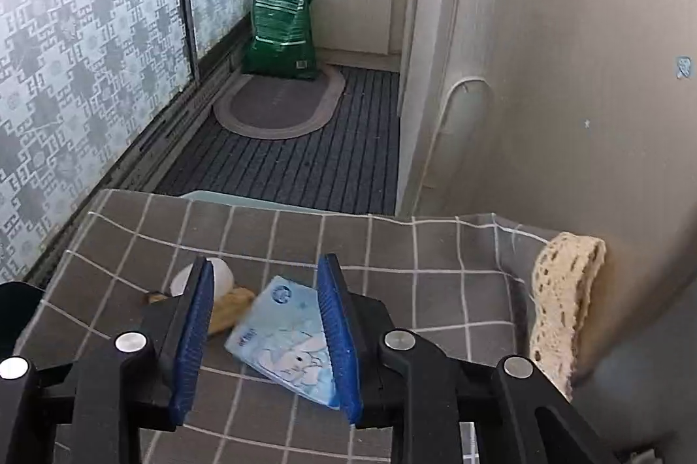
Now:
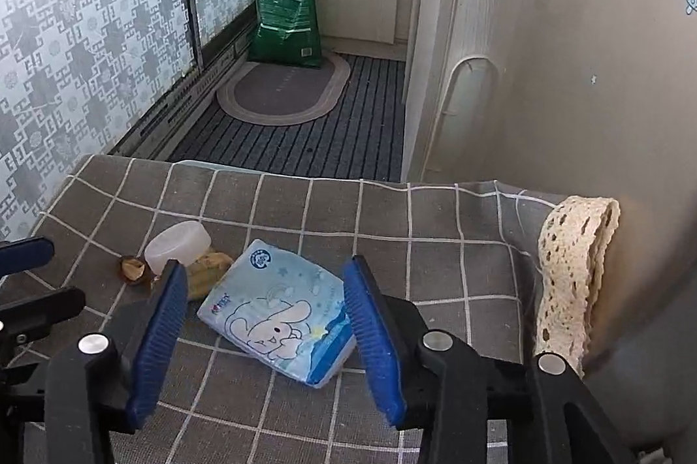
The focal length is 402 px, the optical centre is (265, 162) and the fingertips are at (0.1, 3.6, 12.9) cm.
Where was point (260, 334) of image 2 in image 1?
[284, 363]
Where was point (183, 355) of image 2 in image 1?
[212, 383]
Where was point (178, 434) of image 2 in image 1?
[215, 456]
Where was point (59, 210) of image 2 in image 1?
[84, 248]
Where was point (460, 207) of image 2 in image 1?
[461, 240]
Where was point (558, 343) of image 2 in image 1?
[548, 363]
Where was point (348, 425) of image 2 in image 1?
[365, 441]
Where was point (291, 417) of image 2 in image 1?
[315, 436]
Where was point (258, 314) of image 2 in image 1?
[281, 345]
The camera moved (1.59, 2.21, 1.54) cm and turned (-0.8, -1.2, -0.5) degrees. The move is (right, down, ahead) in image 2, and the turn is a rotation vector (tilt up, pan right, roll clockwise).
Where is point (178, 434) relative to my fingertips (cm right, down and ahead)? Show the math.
In image 1: (215, 456)
Lens distortion: too large to triangulate
Depth ≈ 14.3 cm
Right of the camera ≈ -3.8 cm
Down from the camera ≈ 11.9 cm
From the fingertips = (right, down, depth) − fingertips = (-3.8, 11.9, 14.3) − (0.1, 3.6, 12.9) = (-3.9, 8.3, 1.4) cm
Would closing now pinch that exact spot? no
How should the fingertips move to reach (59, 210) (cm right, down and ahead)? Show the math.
In image 1: (84, 248)
Lens distortion: too large to triangulate
Depth ≈ 23.1 cm
Right of the camera ≈ -13.1 cm
Down from the camera ≈ 3.1 cm
From the fingertips = (right, down, depth) − fingertips = (-13.1, 3.1, 23.1) − (0.1, 3.6, 12.9) = (-13.2, -0.5, 10.2) cm
Would closing now pinch that exact spot? no
